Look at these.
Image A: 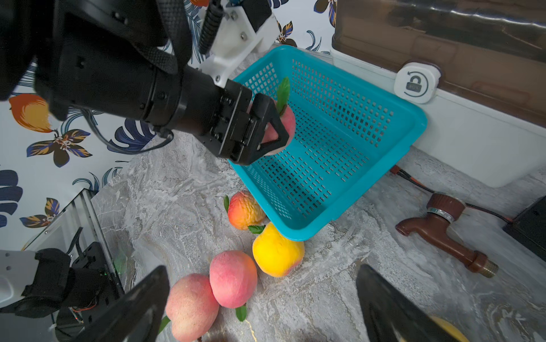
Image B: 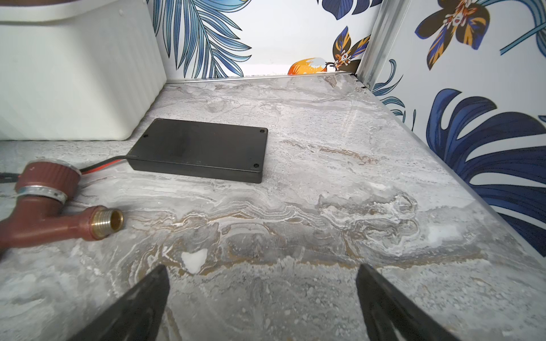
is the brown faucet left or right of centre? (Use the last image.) Left
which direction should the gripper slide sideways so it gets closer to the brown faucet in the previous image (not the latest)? Right
